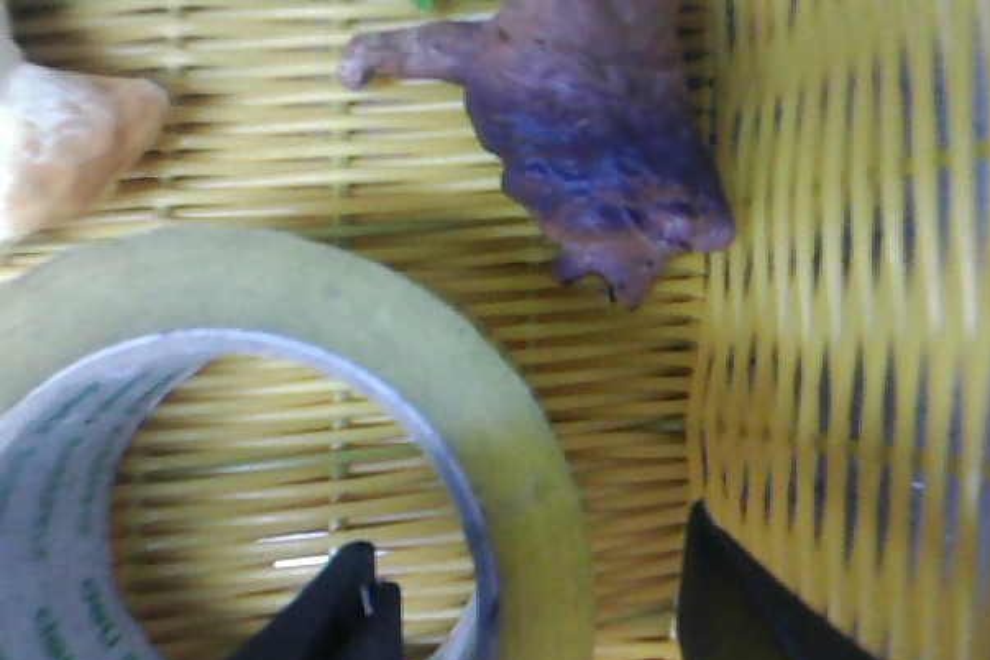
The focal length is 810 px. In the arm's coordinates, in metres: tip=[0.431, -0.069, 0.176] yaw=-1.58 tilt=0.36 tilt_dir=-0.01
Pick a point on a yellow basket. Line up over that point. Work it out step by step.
Yellow basket: at (808, 378)
Going straight down, the gripper lands at: (540, 595)
Offset right in the image ≈ 0.047 m
Offset up in the image ≈ 0.030 m
Image right, in the arm's axes = (cos(yaw), sin(yaw)) = (cos(-1.58), sin(-1.58)) = (-0.009, -1.000)
Image up, in the arm's axes = (-sin(yaw), cos(yaw)) = (1.000, -0.009)
Move = offset right × image right + offset up × image up = 0.047 × (-0.009, -1.000) + 0.030 × (1.000, -0.009) = (0.030, -0.047) m
Target = tip + move = (0.431, -0.069) + (0.030, -0.047) = (0.461, -0.116) m
Distance to move = √(0.030² + (-0.047)²) = 0.056 m
Already lined up (within 0.02 m)? 0.056 ≥ 0.02, so no
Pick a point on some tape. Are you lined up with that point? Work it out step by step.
Tape: at (115, 320)
Going straight down, the gripper lands at: (540, 595)
Offset right in the image ≈ -0.057 m
Offset up in the image ≈ 0.040 m
Image right, in the arm's axes = (cos(yaw), sin(yaw)) = (cos(-1.58), sin(-1.58)) = (-0.009, -1.000)
Image up, in the arm's axes = (-sin(yaw), cos(yaw)) = (1.000, -0.009)
Move = offset right × image right + offset up × image up = -0.057 × (-0.009, -1.000) + 0.040 × (1.000, -0.009) = (0.041, 0.057) m
Target = tip + move = (0.431, -0.069) + (0.041, 0.057) = (0.472, -0.012) m
Distance to move = √(0.041² + 0.057²) = 0.070 m
Lined up (within 0.02 m)? 0.070 ≥ 0.02, so no
